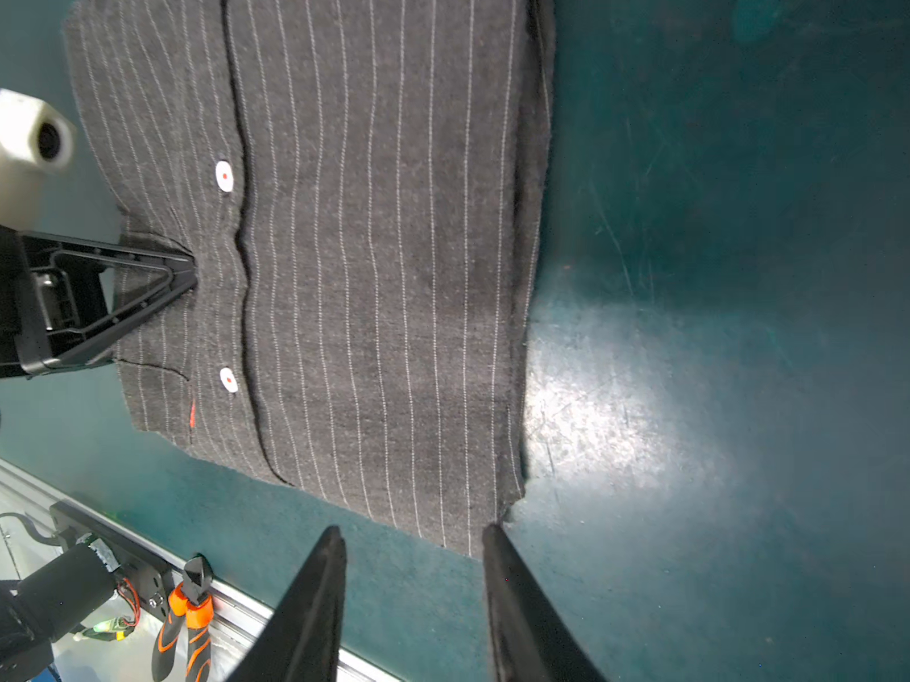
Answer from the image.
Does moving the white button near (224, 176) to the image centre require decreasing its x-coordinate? no
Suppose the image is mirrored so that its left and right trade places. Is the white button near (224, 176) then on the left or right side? right
